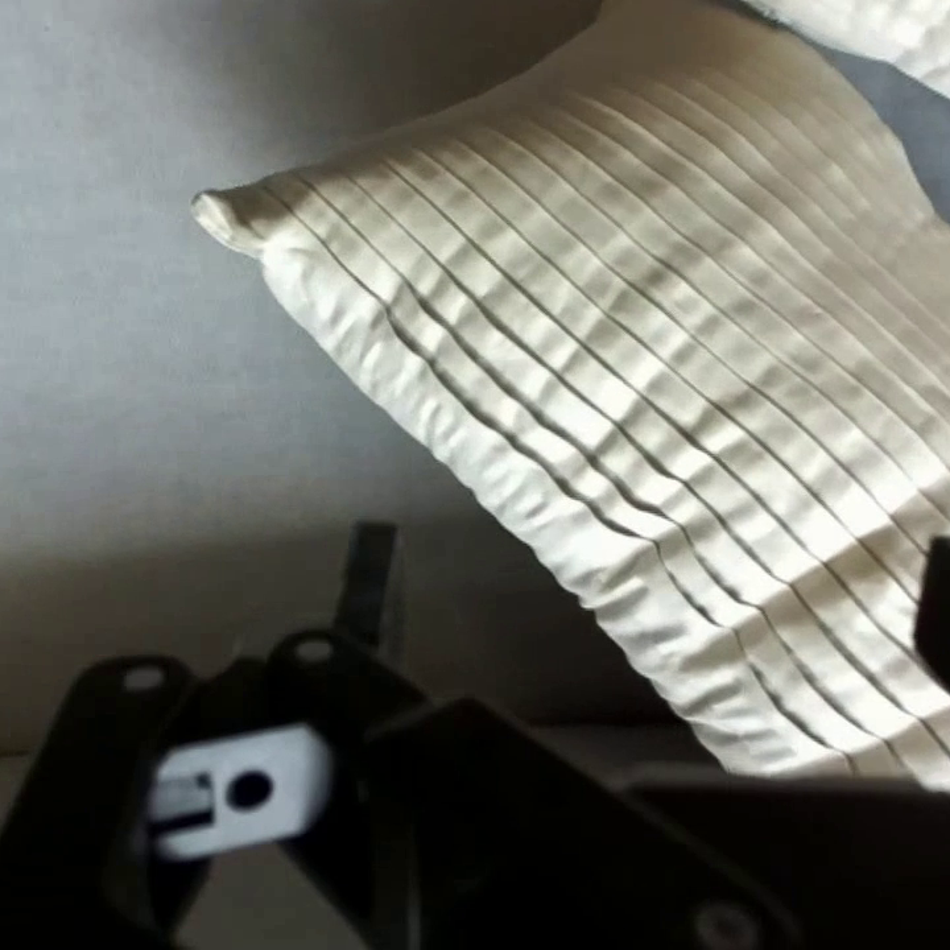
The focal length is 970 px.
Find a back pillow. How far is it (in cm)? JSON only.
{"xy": [640, 343], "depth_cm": 31.4}
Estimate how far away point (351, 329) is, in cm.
34.0
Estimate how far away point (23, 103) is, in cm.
46.5
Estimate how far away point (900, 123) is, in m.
0.465
